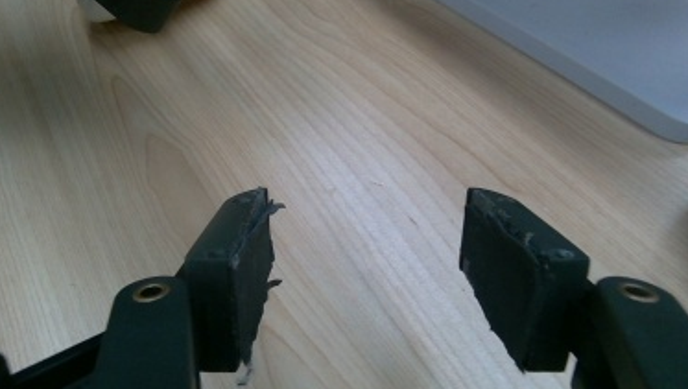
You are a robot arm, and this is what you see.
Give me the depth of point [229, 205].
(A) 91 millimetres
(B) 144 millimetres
(A)

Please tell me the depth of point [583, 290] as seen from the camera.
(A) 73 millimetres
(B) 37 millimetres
(A)

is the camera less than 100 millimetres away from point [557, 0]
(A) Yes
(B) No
(B)

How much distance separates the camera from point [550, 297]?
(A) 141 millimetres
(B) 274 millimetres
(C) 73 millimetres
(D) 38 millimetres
(C)

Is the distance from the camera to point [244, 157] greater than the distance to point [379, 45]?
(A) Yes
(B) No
(B)

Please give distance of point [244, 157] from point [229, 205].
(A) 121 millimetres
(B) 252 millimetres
(A)

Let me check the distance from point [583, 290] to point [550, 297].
6 millimetres

